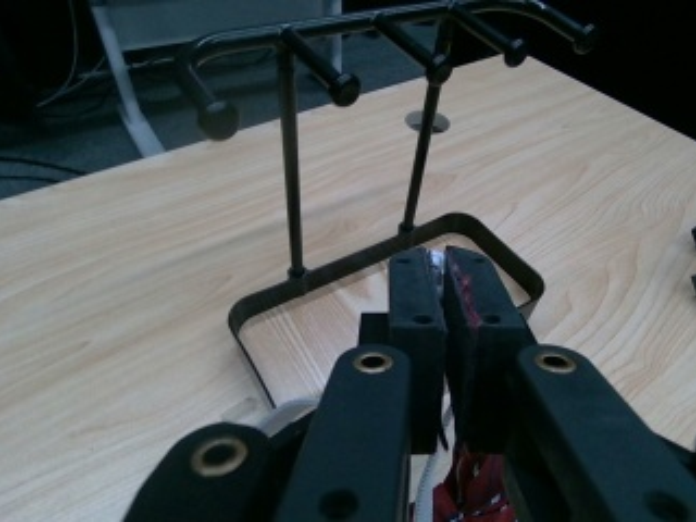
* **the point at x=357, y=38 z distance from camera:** 226 centimetres
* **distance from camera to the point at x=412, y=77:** 200 centimetres
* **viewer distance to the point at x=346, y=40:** 223 centimetres
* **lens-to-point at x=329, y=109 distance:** 52 centimetres
